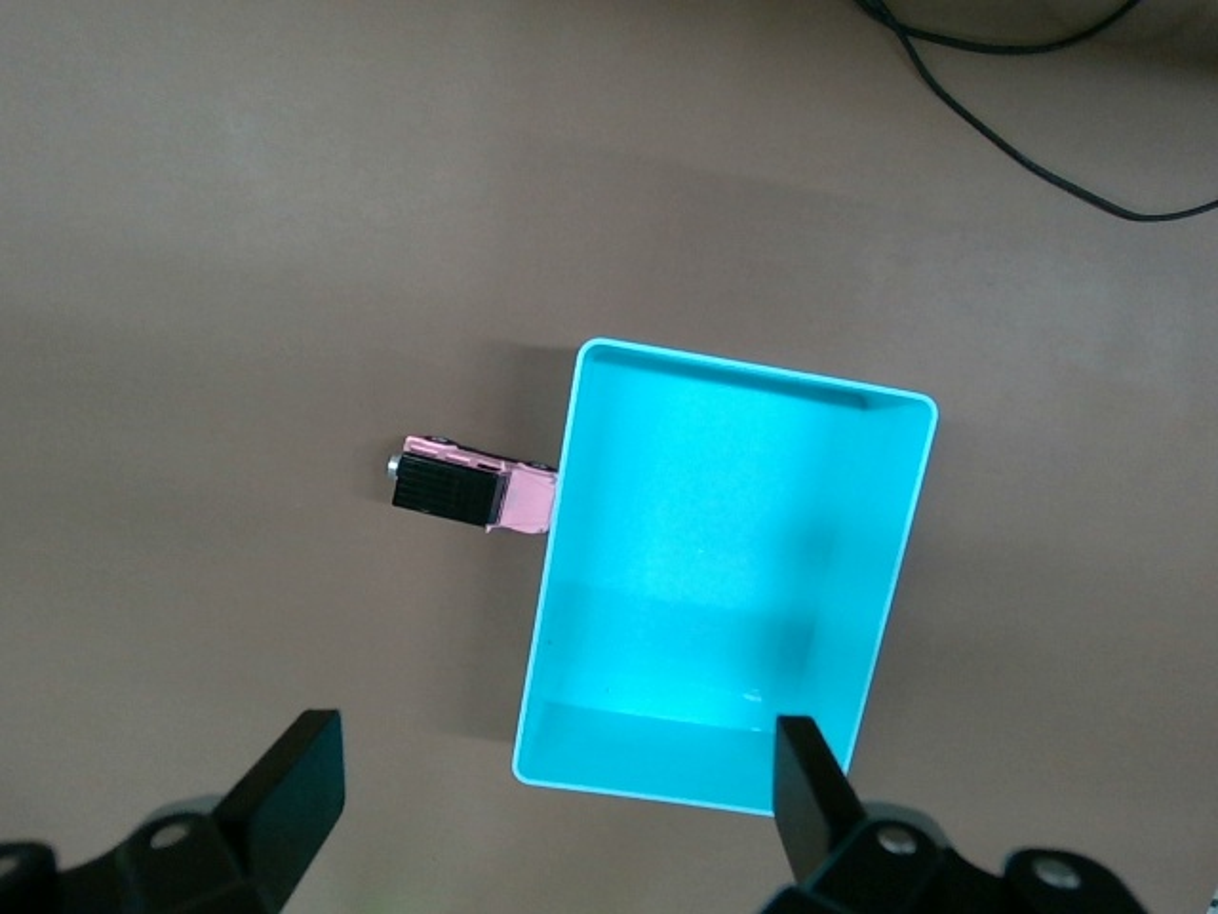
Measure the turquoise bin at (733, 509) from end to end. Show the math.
Physical size ~ 33.0 cm
Opposite edges: (687, 802), (760, 367)
Size in pixels = sqrt((760 - 687)**2 + (802 - 367)**2) = 441 px
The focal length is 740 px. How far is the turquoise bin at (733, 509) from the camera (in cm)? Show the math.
Distance = focal length * physical size / size in pixels = 740 * 33.0 / 441 = 55.4 cm
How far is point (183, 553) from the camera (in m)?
0.590
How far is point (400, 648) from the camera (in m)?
0.612
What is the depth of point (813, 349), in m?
0.577
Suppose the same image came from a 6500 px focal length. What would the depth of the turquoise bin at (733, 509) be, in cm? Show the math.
Distance = focal length * physical size / size in pixels = 6500 * 33.0 / 441 = 486.4 cm
